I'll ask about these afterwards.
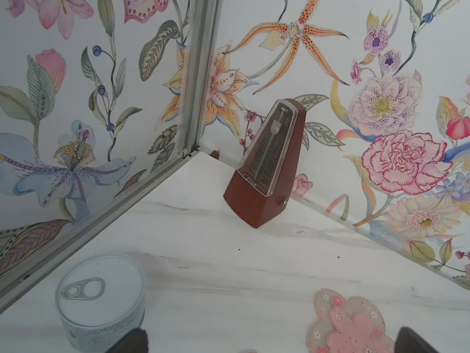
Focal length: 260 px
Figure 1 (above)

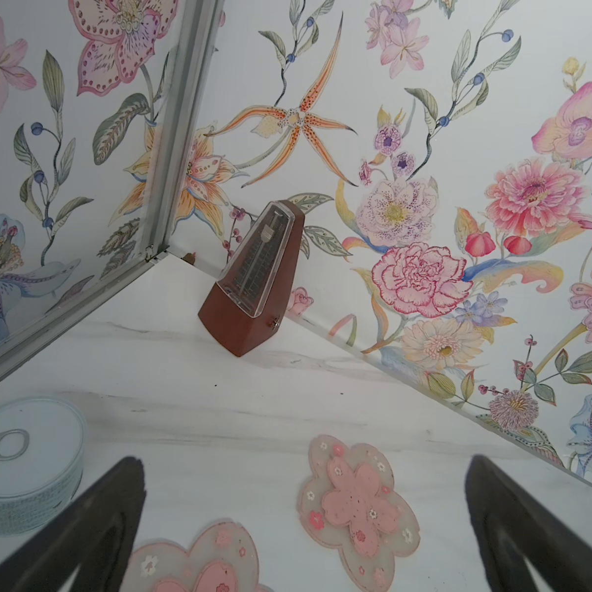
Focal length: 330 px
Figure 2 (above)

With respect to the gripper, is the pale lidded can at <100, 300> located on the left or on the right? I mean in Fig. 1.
Left, no doubt.

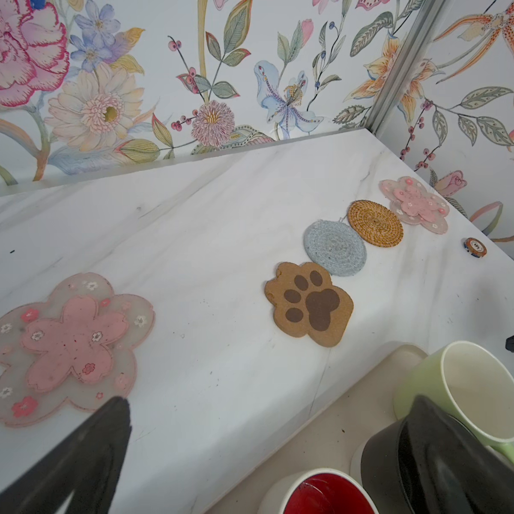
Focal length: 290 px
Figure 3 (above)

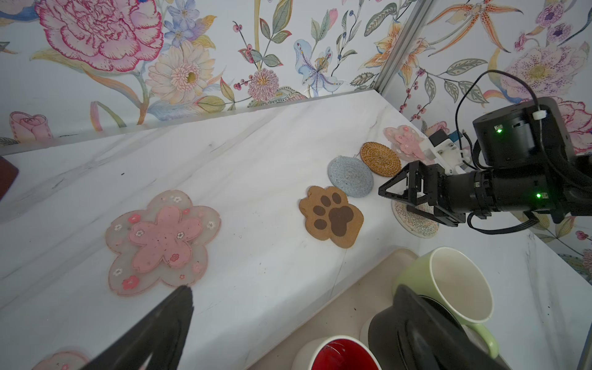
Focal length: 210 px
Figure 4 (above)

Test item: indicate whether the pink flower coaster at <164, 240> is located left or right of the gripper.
Should be left.

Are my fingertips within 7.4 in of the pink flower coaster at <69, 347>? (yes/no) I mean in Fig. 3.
no

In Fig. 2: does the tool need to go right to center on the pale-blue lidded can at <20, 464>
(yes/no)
no

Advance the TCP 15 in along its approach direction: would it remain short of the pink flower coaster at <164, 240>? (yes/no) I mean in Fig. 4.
no

